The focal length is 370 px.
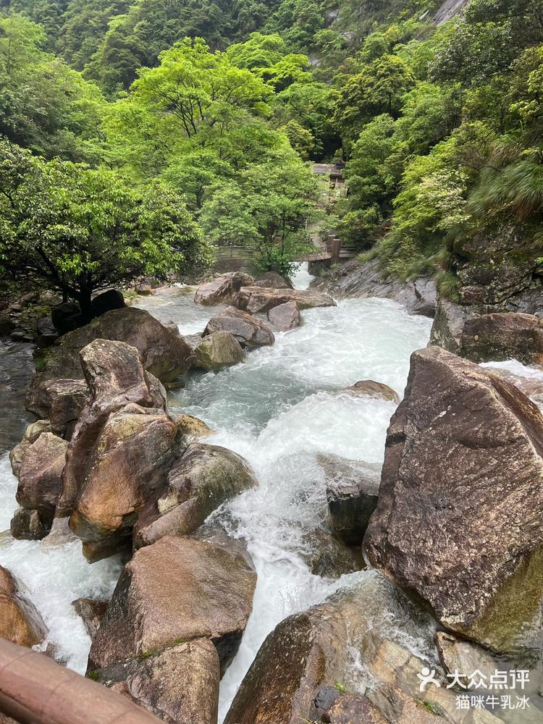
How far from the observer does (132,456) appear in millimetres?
6516

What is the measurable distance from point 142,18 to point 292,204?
51.8 m

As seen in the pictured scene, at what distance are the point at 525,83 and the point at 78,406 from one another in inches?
634

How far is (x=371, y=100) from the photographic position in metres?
30.5

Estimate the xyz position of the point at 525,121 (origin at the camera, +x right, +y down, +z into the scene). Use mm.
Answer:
(8287, -7838, 11922)

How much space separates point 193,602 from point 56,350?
982 cm

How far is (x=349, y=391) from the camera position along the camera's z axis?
33.7 ft

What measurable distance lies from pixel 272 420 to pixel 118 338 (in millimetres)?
5719

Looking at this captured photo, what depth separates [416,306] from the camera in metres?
18.2

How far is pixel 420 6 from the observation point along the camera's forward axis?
42875 mm

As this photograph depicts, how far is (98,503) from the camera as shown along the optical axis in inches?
235

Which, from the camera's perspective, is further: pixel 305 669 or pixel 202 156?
pixel 202 156

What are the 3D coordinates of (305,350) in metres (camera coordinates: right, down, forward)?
(1.37, -0.45, 14.52)

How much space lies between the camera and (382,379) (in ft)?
38.9

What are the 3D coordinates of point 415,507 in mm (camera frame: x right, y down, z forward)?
(1961, 1981, 4957)

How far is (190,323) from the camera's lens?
17.1 meters

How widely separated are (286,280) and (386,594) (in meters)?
19.8

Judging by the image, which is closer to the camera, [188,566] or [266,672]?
[266,672]

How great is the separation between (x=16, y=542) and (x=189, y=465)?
357cm

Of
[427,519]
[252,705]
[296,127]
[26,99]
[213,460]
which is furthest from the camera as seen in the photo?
[296,127]

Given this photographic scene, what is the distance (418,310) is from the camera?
1792cm

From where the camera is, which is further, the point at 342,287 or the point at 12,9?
the point at 12,9

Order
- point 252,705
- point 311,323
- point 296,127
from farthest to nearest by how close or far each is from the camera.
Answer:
1. point 296,127
2. point 311,323
3. point 252,705
